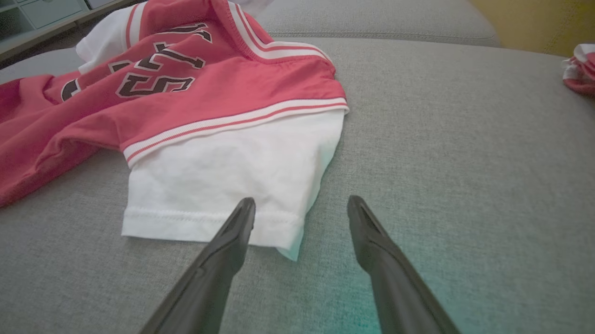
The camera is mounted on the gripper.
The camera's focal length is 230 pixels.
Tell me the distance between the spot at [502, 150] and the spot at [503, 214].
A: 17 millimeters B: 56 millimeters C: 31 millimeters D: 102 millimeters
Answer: B
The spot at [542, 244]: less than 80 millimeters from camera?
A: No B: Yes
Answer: A
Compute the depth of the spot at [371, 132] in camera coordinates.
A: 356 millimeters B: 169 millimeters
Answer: B
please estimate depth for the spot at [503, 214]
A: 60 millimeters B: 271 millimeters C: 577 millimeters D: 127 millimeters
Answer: D
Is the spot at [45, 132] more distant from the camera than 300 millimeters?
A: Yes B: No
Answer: B
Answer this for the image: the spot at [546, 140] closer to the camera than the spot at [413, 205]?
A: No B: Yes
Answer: A
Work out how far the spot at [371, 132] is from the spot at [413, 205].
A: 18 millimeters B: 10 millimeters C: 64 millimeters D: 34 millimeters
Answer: C
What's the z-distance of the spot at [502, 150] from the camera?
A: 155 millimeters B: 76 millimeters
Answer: A
